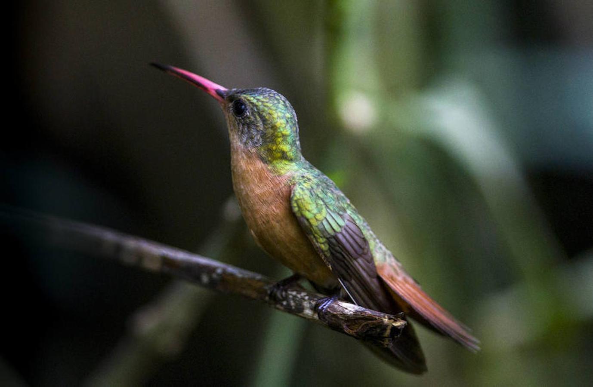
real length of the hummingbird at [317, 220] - 10 cm
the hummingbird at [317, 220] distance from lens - 21 cm
